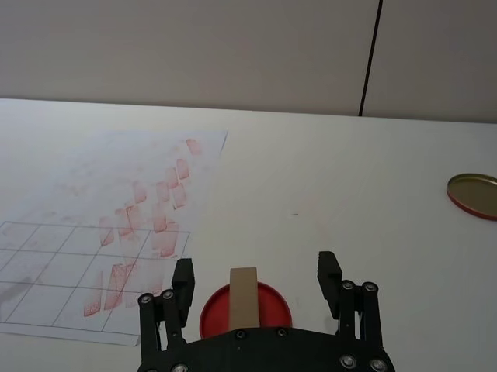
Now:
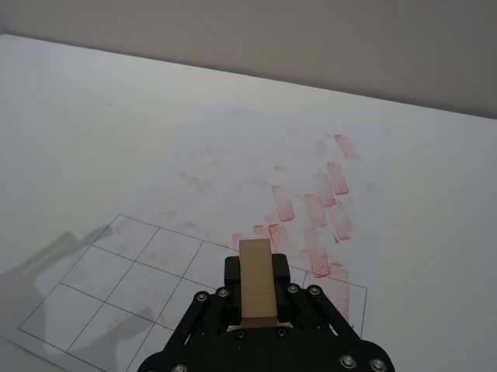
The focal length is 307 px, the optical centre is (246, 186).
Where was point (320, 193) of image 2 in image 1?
[168, 180]
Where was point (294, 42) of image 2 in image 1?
[151, 75]
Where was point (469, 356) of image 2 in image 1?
[246, 256]
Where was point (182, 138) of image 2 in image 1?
[64, 159]
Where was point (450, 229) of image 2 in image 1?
[253, 187]
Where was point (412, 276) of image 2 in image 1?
[222, 219]
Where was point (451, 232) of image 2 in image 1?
[254, 189]
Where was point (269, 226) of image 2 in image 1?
[127, 208]
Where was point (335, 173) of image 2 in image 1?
[181, 165]
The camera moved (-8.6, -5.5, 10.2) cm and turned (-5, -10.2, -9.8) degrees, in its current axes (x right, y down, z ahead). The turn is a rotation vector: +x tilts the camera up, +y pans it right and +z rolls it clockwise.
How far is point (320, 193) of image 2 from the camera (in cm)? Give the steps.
Match in image 1: (168, 180)
Lens distortion: small
Corrected for the turn = (168, 180) rotated by (5, 10.2, 9.8) degrees = (228, 145)
Parallax in x = 228 − 320 = -92 px
Pixels from centre = 228 − 246 = -18 px
Depth = (focal length × move right − pixels from centre × move ahead) ÷ parallax = (307 × (-8.6) − (-18) × 10.2) ÷ (-92) = (-2640.2 − (-183.6)) ÷ (-92) = -2456.6 ÷ (-92) = 26.7 cm
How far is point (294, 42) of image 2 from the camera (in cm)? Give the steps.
Match in image 1: (151, 75)
Lens distortion: small
Corrected for the turn = (151, 75) rotated by (5, 10.2, 9.8) degrees = (228, 38)
Parallax in x = 228 − 294 = -66 px
Pixels from centre = 228 − 246 = -18 px
Depth = (focal length × move right − pixels from centre × move ahead) ÷ parallax = (307 × (-8.6) − (-18) × 10.2) ÷ (-66) = (-2640.2 − (-183.6)) ÷ (-66) = -2456.6 ÷ (-66) = 37.2 cm
